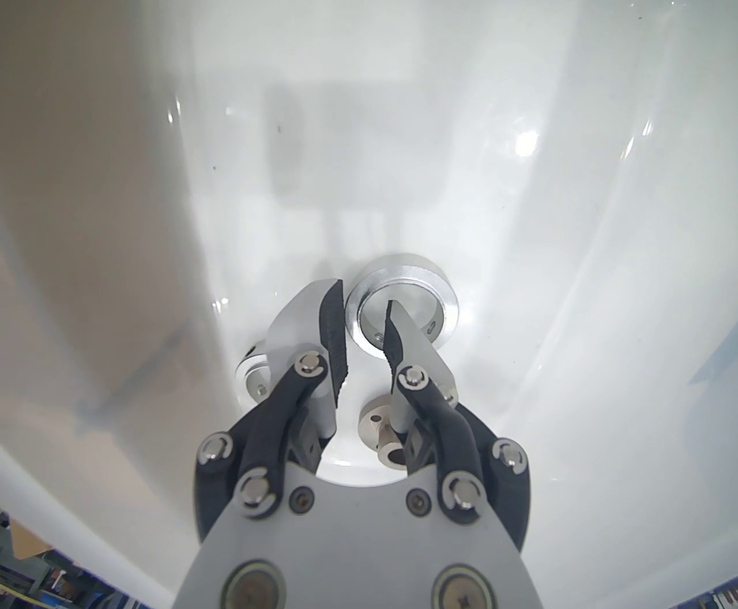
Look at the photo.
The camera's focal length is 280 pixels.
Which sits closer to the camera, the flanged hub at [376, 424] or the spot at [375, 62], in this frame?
The closer one is the spot at [375, 62].

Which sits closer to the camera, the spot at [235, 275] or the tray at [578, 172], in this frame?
The closer one is the tray at [578, 172].

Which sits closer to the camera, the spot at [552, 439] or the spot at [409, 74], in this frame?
The closer one is the spot at [409, 74].

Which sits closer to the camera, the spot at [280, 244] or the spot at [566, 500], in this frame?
The closer one is the spot at [280, 244].

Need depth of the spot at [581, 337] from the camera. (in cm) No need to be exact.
Somewhere near 13 centimetres.

